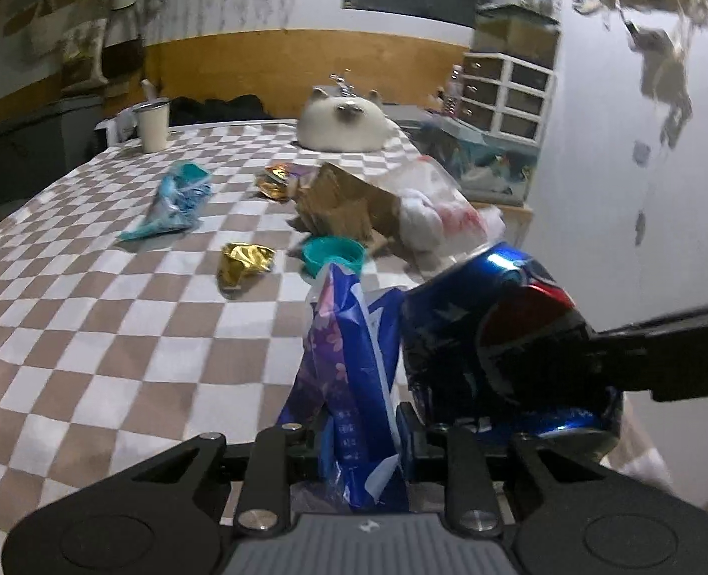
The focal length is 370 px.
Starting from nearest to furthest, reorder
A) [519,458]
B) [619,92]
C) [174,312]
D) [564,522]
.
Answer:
1. [564,522]
2. [519,458]
3. [174,312]
4. [619,92]

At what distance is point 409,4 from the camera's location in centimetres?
134.0

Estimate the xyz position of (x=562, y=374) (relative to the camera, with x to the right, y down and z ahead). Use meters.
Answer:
(0.076, 0.030, 0.119)

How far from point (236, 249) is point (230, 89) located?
151.6 cm

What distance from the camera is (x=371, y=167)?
1.939 feet

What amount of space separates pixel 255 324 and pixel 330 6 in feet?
5.422

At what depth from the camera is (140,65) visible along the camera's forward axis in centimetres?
127.8

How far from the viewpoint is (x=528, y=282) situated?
0.124 metres

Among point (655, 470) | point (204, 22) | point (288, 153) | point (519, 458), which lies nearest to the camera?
point (519, 458)

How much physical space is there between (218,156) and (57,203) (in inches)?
12.07

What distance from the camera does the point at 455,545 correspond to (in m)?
0.049

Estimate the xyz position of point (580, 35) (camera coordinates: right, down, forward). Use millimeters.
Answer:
(709, -844, 835)

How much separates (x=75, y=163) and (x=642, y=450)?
72.45 inches

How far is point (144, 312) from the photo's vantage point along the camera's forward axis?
0.830 ft

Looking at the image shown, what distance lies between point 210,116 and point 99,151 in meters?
0.548

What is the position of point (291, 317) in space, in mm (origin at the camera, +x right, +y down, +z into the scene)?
(-44, 21, 260)

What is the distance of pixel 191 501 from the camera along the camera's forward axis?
0.197ft

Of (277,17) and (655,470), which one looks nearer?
(655,470)

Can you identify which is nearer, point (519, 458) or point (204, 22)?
point (519, 458)

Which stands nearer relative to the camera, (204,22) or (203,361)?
(203,361)

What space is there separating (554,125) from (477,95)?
0.291m

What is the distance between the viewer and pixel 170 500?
0.059 m

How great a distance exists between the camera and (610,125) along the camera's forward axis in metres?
0.801
